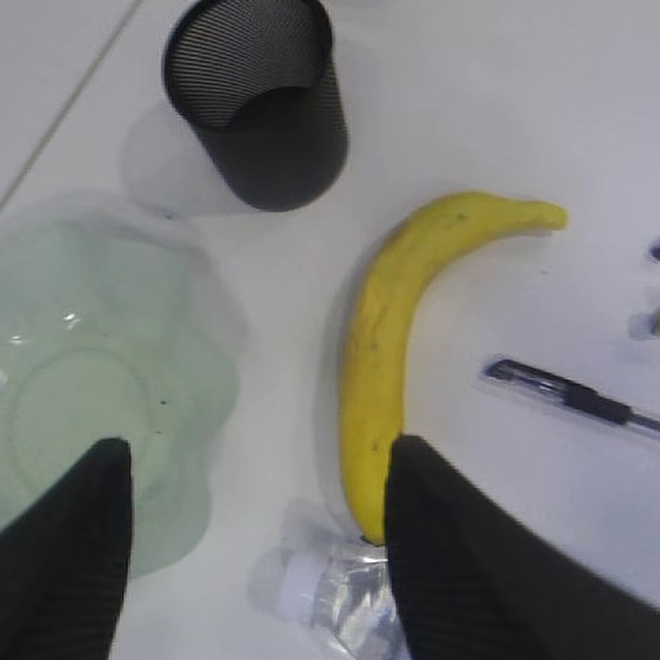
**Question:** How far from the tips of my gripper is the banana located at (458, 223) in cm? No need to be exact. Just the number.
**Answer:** 26

